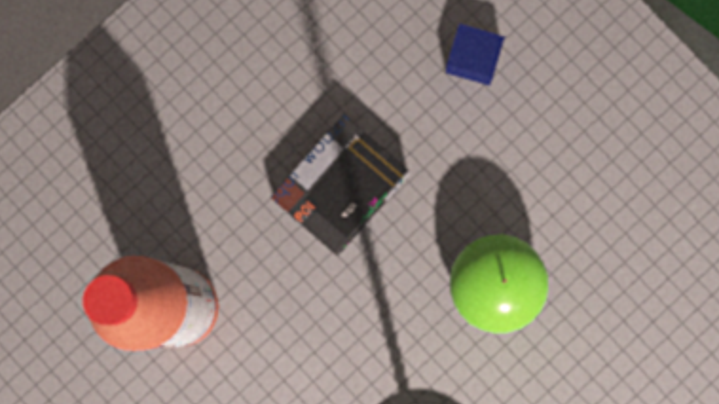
depth reading for the bottle at x=150, y=304: 23.0 inches.
estimated depth of the box at x=340, y=184: 28.2 inches.
camera depth of the surface at x=186, y=312: 24.7 inches.
the block at x=475, y=54 camera distance: 28.7 inches.
greater camera distance (the surface at x=200, y=262, the surface at x=139, y=304): The surface at x=200, y=262.
